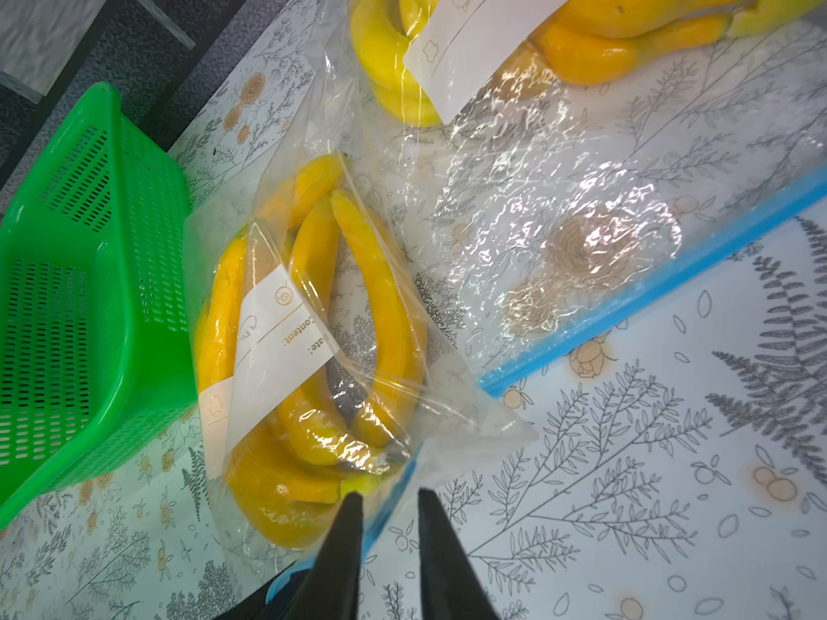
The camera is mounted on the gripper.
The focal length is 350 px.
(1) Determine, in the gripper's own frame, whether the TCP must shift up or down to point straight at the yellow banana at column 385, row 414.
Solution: In the gripper's own frame, pointing straight at the yellow banana at column 385, row 414 requires the gripper to move down.
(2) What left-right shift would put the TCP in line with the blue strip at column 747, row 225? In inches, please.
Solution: Roughly 6.8 in to the right for the blue strip at column 747, row 225.
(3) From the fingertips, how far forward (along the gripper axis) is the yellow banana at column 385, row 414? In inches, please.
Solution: Roughly 3.6 in ahead of the tips.
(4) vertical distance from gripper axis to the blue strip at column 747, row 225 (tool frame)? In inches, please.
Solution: About 1.9 in up.
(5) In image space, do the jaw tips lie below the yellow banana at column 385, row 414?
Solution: Yes.
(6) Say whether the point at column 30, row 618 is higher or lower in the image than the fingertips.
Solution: In the image, the point at column 30, row 618 appears lower than the fingertips.
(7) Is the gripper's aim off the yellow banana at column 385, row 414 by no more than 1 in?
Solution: No.
